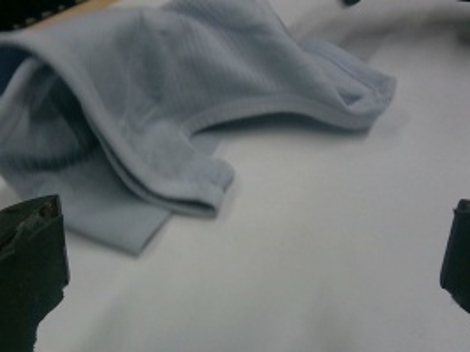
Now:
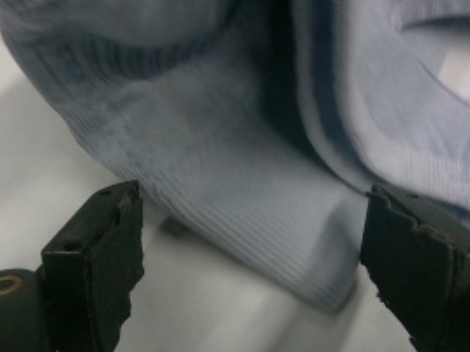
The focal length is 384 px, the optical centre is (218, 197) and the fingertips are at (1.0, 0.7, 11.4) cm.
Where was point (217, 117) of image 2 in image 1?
[87, 185]
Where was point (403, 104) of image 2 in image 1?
[177, 165]
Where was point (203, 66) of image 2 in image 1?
[82, 166]
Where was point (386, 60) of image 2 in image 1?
[169, 149]
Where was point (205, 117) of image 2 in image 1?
[81, 185]
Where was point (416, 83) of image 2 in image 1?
[184, 156]
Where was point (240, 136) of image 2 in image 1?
[98, 191]
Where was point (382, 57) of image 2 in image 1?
[167, 148]
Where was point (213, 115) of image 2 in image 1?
[85, 184]
